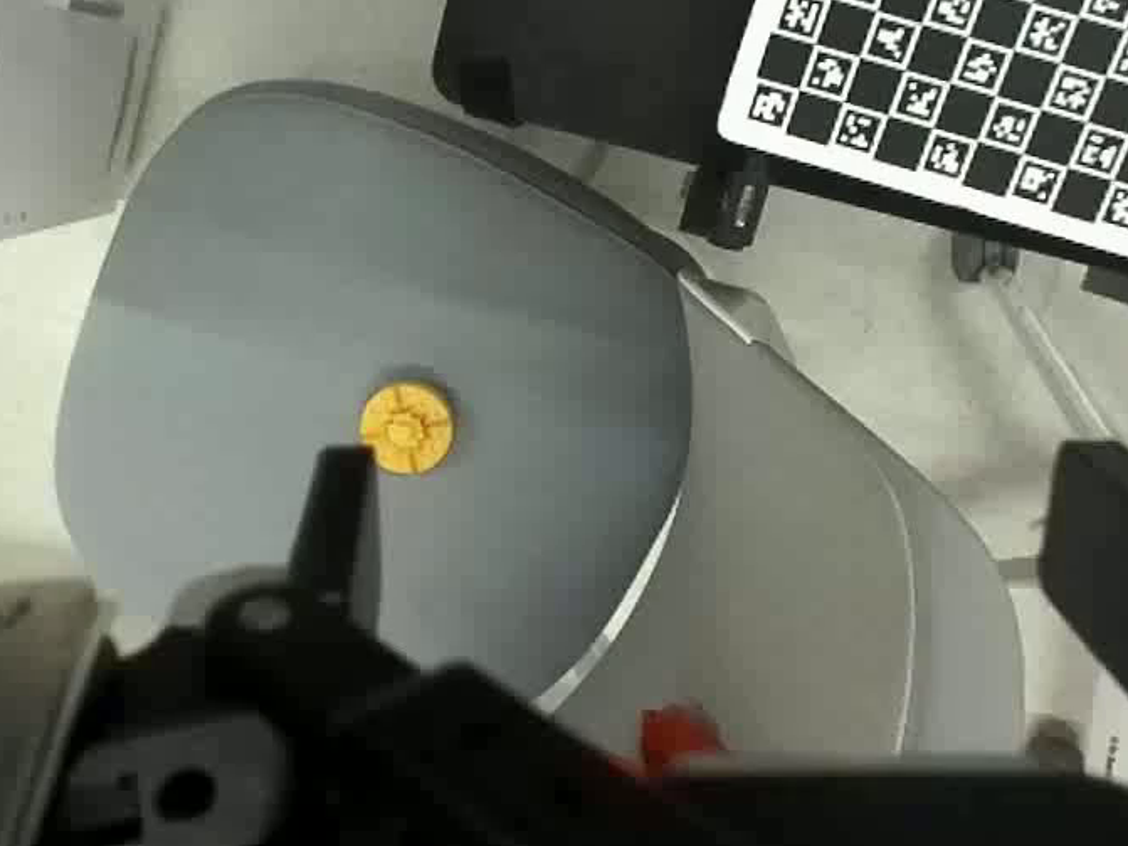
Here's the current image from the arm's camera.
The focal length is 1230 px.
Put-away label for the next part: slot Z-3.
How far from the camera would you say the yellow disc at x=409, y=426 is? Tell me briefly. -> Depth: 96.9 cm.
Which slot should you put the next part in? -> Slot Z-3
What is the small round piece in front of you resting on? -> It is resting on a smooth grey-blue surface with rounded edges.
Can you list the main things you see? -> Yellow disc, rounded grey object, black-and-white patterned board, black gripper fingers, something red
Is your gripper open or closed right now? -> My gripper is open, with its two black fingers wide apart.
